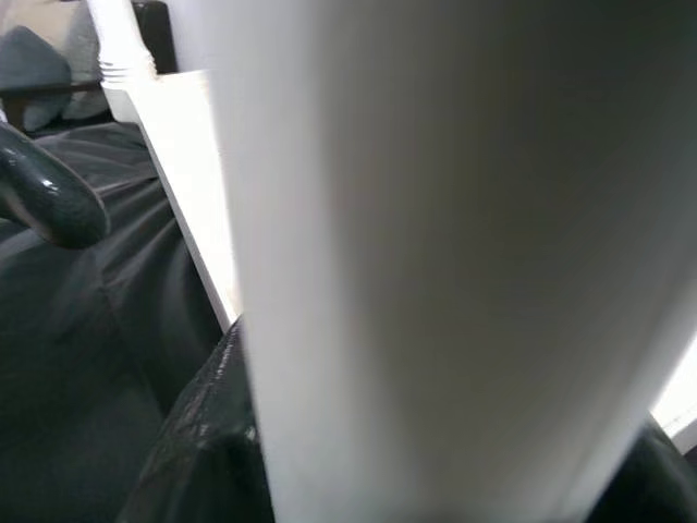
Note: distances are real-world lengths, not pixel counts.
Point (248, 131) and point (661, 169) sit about 4.3 cm from each other.
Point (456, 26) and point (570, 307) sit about 3.3 cm from each other.
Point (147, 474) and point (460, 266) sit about 4.8 cm from each other.
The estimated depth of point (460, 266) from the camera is 5.0 cm.
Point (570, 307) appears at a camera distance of 5.2 cm.
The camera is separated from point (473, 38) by 4.1 cm.
